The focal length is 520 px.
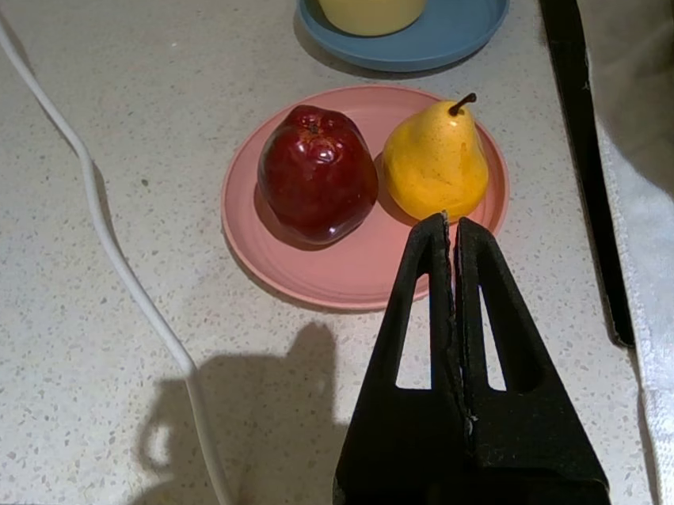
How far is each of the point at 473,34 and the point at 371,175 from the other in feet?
0.682

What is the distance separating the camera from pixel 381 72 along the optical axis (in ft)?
1.470

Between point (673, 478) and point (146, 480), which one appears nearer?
point (673, 478)

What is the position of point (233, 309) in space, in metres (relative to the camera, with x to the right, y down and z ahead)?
(-0.065, 0.037, 0.338)

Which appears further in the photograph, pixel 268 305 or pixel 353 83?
pixel 353 83

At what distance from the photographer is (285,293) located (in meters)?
0.339

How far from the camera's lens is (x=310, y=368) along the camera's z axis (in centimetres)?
31.0

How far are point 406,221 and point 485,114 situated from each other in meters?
0.124

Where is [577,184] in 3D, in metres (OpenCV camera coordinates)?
(0.176, -0.050, 0.356)

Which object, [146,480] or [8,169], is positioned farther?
[8,169]

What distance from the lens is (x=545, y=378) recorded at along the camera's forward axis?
83mm

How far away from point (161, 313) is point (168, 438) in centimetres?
8.1

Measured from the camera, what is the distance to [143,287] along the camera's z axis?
355 millimetres

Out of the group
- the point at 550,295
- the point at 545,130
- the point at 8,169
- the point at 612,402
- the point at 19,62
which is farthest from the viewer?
the point at 19,62

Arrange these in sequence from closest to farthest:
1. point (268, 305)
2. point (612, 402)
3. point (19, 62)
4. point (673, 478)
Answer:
point (673, 478) < point (612, 402) < point (268, 305) < point (19, 62)

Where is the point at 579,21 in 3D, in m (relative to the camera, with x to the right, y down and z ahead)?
(0.223, -0.213, 0.447)

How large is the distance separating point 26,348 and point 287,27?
344 mm

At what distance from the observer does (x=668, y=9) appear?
41.7 cm

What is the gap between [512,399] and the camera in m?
0.080

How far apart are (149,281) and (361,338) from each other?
15.0 centimetres

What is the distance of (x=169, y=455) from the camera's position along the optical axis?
11.60 inches

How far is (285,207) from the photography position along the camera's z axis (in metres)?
0.320

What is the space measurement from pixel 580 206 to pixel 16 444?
1.253 feet
